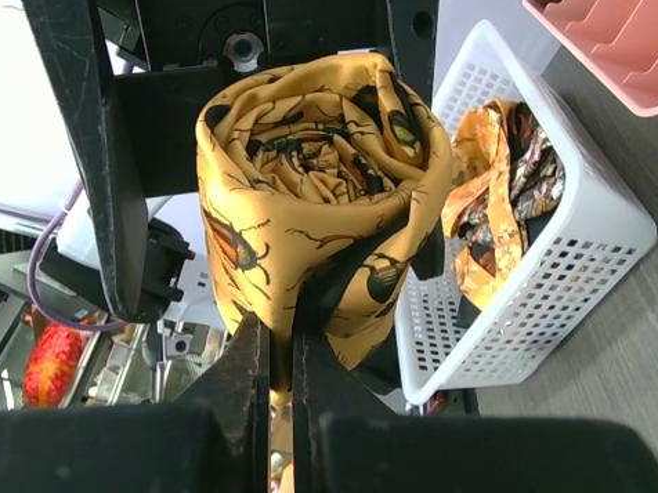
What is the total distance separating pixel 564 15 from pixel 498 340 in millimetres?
294

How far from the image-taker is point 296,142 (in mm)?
128

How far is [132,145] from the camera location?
0.208 metres

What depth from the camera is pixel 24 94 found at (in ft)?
2.361

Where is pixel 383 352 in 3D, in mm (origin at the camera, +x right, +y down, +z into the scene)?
(60, 118, 603)

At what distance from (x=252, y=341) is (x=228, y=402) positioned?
0.033 meters

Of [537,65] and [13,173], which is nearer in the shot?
[537,65]

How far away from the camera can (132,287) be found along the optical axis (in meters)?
0.163

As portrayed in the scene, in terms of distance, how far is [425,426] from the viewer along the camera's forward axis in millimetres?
35

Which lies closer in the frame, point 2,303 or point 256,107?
point 256,107

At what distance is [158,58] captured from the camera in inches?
8.08

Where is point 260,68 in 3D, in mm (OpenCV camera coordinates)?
(-27, -70, 213)

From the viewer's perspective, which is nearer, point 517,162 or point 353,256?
point 353,256

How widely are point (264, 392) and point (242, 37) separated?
15.4 cm

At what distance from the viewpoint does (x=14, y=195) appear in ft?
2.770

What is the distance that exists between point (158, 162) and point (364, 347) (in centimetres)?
11.9

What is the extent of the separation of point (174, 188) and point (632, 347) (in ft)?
1.138

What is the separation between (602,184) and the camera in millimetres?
360

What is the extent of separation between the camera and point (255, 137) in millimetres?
129

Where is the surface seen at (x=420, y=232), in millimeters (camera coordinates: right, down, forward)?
(19, -3, 117)

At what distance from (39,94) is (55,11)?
649 millimetres

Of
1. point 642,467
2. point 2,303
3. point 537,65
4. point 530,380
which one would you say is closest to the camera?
point 642,467

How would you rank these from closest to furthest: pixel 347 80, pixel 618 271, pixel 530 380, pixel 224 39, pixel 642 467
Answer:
pixel 642 467, pixel 347 80, pixel 224 39, pixel 618 271, pixel 530 380
